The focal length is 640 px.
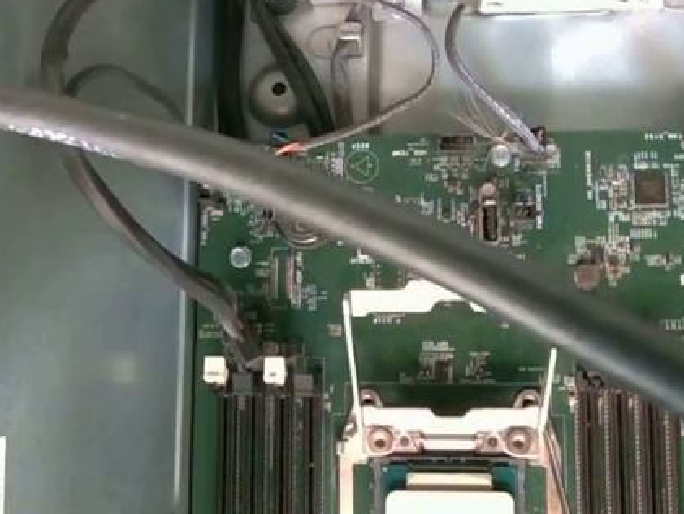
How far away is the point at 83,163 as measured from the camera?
14.4 centimetres

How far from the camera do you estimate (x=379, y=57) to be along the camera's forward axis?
0.256 meters

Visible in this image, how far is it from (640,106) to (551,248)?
6.9 centimetres

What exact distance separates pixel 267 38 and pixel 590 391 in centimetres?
18.1

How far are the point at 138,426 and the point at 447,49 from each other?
0.143m

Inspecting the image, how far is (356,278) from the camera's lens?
23.0cm

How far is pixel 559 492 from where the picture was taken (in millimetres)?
206

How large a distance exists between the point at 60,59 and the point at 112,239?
5.5cm

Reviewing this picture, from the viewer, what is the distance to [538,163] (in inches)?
8.88

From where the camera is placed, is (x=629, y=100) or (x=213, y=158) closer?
(x=213, y=158)

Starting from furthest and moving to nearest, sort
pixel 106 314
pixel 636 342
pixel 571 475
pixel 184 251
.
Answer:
1. pixel 184 251
2. pixel 571 475
3. pixel 106 314
4. pixel 636 342

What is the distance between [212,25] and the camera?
0.857 feet

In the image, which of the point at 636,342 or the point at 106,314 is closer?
the point at 636,342

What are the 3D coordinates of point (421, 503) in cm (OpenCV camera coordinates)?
(2.6, 8.1, 20.8)

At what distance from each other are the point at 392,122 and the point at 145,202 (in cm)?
9.8

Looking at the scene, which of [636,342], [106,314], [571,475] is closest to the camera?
[636,342]

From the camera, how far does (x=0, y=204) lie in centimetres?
13.5

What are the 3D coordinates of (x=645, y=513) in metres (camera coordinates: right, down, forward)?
(0.100, 0.084, 0.202)

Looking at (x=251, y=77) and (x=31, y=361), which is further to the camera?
(x=251, y=77)

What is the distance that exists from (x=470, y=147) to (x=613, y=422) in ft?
0.347

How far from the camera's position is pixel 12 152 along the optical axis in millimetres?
139

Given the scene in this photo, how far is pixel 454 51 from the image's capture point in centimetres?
17.6

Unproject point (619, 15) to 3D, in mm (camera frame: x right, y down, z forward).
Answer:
(108, -94, 245)
